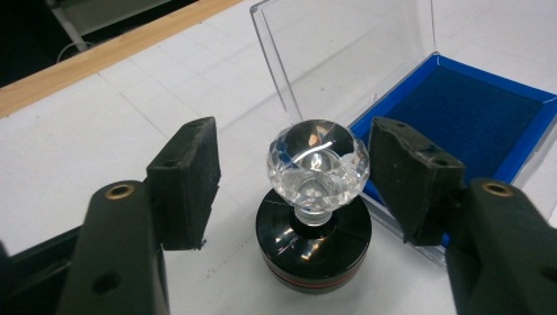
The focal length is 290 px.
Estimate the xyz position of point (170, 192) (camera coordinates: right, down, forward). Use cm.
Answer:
(-2.8, 0.9, 7.4)

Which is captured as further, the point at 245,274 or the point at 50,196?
the point at 50,196

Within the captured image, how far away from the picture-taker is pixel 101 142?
20.8 centimetres

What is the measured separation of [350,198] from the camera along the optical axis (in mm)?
86

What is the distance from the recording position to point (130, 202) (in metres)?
0.07

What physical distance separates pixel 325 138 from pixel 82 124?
0.720 ft

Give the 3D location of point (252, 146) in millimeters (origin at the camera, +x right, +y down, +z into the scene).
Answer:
(-18, -8, 192)

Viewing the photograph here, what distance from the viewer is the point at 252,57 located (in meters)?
0.26

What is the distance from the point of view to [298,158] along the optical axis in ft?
0.30

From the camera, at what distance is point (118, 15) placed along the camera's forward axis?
4.549ft

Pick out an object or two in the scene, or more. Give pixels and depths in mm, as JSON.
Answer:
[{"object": "stamp", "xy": [313, 197], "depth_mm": 90}]

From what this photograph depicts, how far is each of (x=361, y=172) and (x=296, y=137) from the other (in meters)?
0.02

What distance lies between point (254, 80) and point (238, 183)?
0.339 feet

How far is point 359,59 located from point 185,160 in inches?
6.38

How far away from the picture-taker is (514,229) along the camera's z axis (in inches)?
2.38

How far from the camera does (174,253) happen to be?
0.489 ft

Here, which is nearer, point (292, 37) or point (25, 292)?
point (25, 292)
